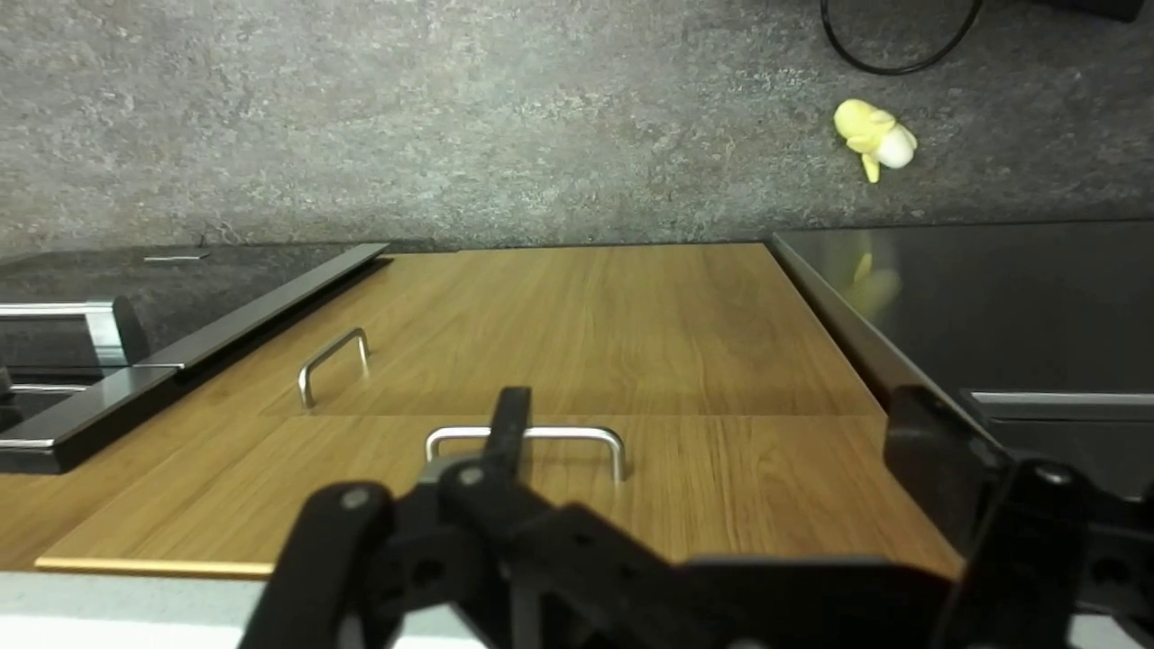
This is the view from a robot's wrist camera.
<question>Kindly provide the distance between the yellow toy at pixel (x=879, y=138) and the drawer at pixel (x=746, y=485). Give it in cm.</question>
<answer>roughly 74.9 cm</answer>
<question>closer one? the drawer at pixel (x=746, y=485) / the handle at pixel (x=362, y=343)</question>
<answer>Closer: the drawer</answer>
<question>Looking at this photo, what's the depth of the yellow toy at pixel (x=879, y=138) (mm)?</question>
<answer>916 mm, roughly.</answer>
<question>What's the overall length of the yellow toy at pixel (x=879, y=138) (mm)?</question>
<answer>I make the yellow toy at pixel (x=879, y=138) about 113 mm.</answer>
